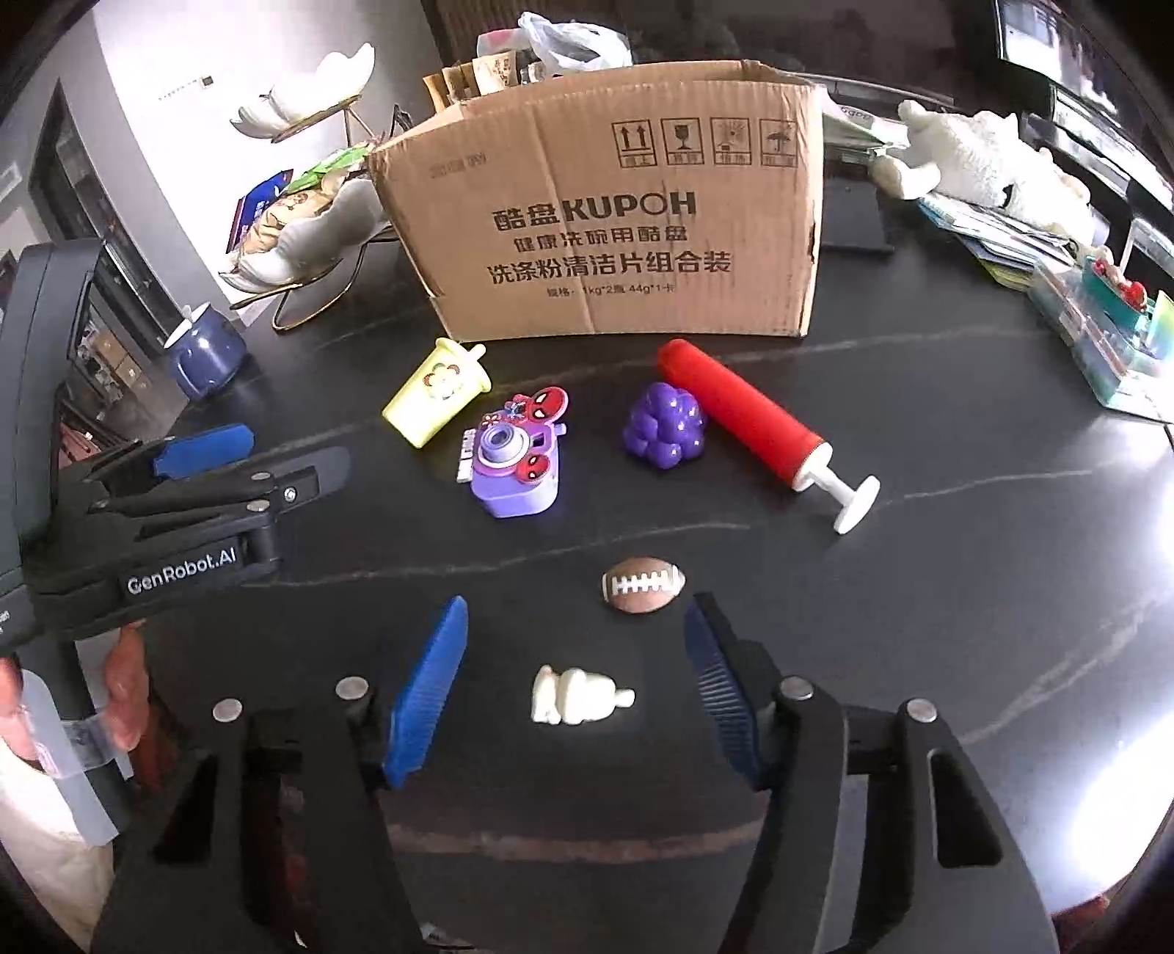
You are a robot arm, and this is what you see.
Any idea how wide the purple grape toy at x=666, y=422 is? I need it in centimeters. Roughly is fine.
About 4 cm
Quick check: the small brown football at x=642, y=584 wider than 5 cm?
No
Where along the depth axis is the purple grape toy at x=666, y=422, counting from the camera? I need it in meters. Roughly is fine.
About 0.19 m
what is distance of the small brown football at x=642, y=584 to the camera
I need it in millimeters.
About 159 mm
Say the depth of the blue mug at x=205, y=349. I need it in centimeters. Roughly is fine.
About 36 cm
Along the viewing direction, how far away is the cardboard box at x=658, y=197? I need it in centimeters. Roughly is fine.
About 18 cm
